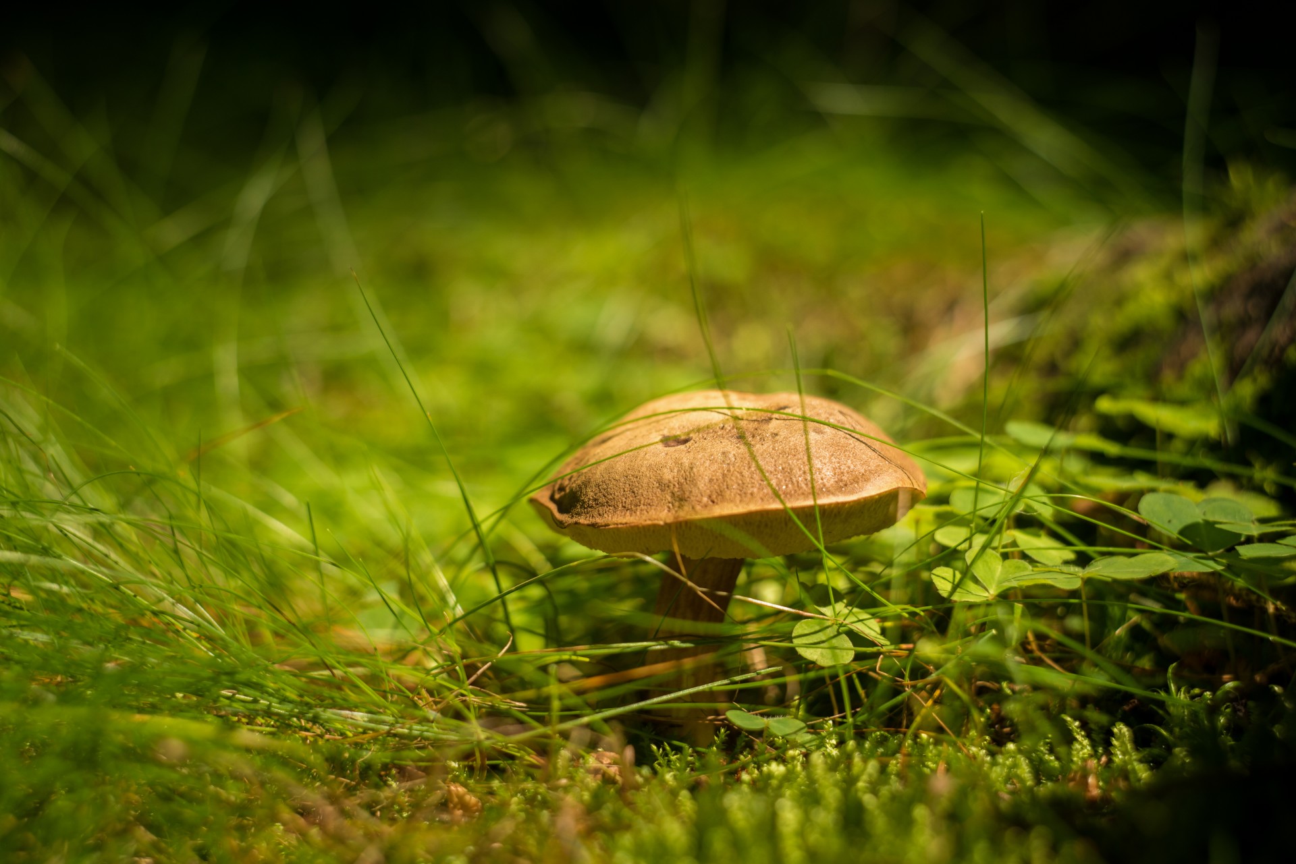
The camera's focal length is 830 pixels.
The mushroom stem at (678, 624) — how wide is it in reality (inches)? Approximately 0.6 inches.
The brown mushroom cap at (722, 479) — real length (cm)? Around 7.8 centimeters long.
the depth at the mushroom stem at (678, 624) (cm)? Somewhere near 18.8 centimeters.
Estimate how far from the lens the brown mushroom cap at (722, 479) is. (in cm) I'd estimate 16.0 centimeters.
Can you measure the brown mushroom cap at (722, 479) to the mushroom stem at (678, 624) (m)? Estimated: 0.045 meters.
